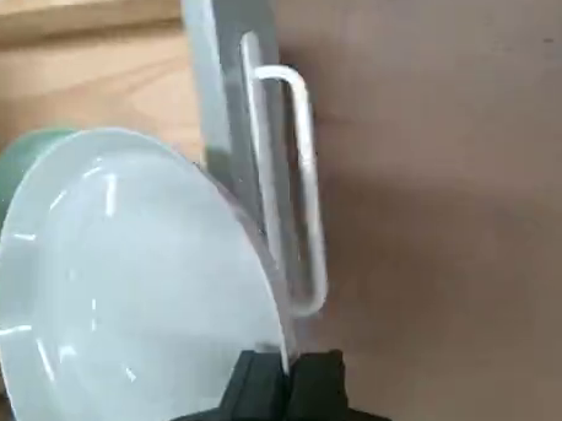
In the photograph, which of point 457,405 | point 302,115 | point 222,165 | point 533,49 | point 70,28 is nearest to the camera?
point 222,165

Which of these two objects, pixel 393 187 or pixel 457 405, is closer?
pixel 393 187

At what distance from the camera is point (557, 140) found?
491 mm

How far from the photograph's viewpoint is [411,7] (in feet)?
1.632

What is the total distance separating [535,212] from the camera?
1.688ft

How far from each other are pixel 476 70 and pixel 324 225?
0.244 m

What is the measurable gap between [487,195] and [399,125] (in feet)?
0.422

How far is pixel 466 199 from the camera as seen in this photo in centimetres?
53.0

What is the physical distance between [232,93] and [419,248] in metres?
0.367

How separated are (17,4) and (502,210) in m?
0.484

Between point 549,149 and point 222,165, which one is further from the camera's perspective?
point 549,149

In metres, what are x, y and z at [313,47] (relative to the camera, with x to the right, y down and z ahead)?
(0.037, -0.182, 0.533)

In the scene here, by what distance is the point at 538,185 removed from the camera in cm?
50.7

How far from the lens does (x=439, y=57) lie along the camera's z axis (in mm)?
502

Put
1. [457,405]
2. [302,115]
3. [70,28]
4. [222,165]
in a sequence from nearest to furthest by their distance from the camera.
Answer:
[222,165] → [302,115] → [70,28] → [457,405]

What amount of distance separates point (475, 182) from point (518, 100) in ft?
0.323

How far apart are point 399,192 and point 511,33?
0.667 ft

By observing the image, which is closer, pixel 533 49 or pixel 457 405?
pixel 533 49

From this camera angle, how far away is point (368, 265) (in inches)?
22.80

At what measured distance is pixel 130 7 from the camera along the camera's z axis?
32.6cm

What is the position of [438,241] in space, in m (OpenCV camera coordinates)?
(0.188, 0.036, 0.550)

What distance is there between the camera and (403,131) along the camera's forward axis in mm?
530

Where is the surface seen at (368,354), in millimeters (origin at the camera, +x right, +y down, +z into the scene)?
(115, 188, 609)
